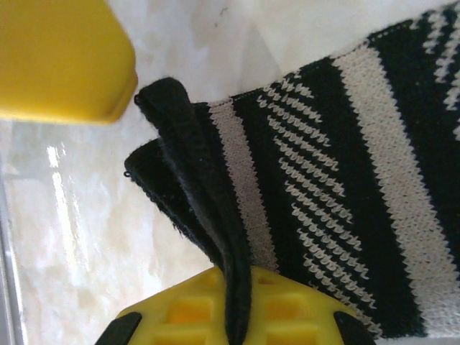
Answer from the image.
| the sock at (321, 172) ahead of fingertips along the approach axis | 0.9 centimeters |
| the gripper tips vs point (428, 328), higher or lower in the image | higher |
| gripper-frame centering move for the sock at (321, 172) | right by 2.7 centimeters and up by 3.6 centimeters |
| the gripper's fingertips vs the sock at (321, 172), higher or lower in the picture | lower |
